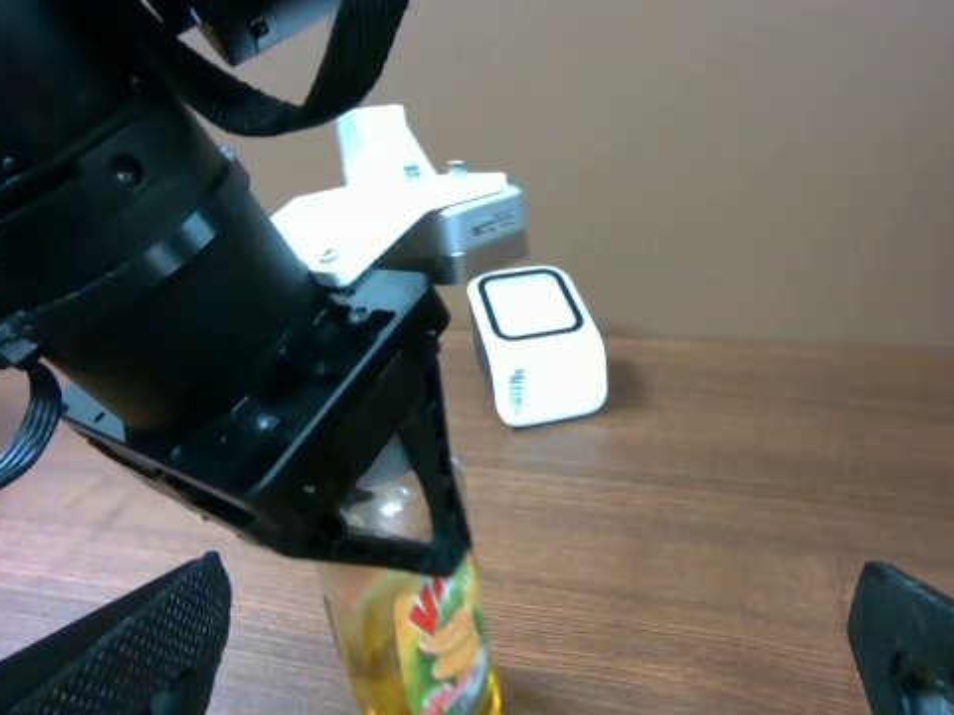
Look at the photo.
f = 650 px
Scanning the photo from top to bottom, which of the white barcode scanner or the bottle at (408, 616) would you reach first? Answer: the white barcode scanner
Cropping away the upper part of the picture bit by bit, which of the bottle at (408, 616) or the white barcode scanner is the last to remain? Answer: the bottle
